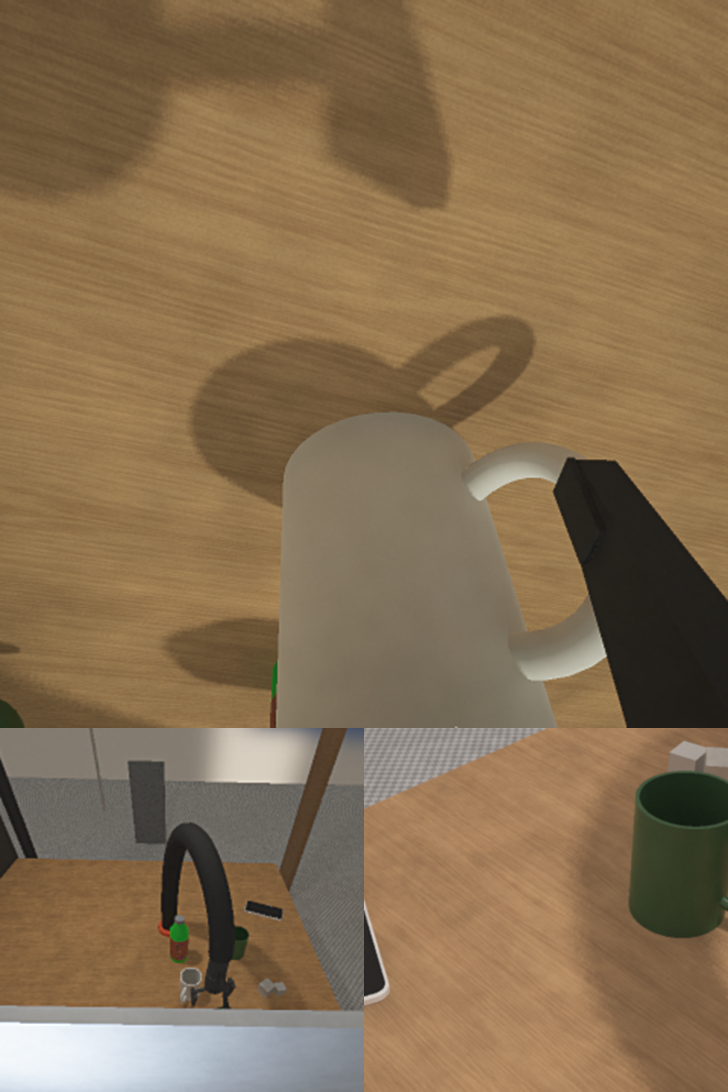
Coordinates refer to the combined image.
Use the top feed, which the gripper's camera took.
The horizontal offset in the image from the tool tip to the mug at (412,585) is 3cm right.
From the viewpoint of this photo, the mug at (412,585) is 13cm away.
